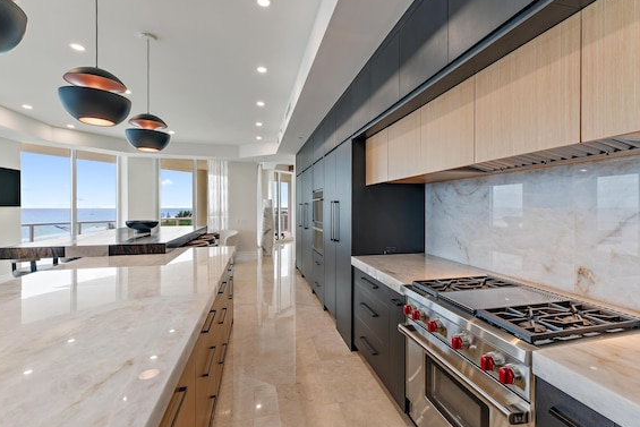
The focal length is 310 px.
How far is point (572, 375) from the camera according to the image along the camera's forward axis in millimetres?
870

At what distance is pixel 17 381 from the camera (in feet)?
2.56

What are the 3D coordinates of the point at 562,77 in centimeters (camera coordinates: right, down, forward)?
(90, -51, 111)

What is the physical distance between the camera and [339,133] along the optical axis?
11.3 ft

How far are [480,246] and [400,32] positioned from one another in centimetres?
157

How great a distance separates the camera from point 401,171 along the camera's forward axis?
234cm

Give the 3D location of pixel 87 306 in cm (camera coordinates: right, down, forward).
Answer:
(-96, 38, 135)

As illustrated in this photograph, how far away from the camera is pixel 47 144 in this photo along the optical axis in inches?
265

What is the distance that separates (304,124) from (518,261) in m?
3.43

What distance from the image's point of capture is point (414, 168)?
2.16m

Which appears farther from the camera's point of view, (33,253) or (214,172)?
(214,172)

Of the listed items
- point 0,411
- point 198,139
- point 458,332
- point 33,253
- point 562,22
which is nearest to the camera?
point 0,411

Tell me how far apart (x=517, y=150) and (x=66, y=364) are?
68.6 inches

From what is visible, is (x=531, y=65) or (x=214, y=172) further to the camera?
(x=214, y=172)

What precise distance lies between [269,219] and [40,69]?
229 inches

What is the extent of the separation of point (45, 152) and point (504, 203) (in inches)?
356

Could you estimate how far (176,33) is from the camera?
291 centimetres

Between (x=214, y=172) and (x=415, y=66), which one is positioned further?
(x=214, y=172)

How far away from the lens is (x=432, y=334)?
1.59 m

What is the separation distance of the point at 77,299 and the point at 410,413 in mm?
1869

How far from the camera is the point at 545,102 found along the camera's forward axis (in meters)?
1.18

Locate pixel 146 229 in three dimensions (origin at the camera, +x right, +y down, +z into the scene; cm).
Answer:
(-201, 18, 374)

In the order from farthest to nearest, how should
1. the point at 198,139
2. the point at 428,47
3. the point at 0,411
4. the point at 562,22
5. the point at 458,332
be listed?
1. the point at 198,139
2. the point at 428,47
3. the point at 458,332
4. the point at 562,22
5. the point at 0,411
